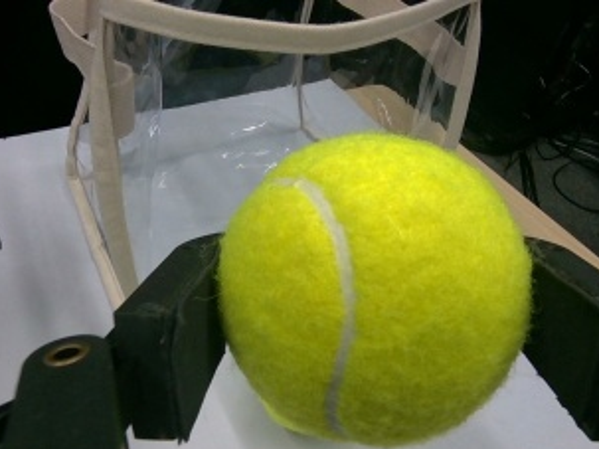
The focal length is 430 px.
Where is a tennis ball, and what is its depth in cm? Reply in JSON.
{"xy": [374, 266], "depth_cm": 5.6}
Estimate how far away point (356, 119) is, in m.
0.512
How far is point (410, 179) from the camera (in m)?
0.061
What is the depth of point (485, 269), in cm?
6.0
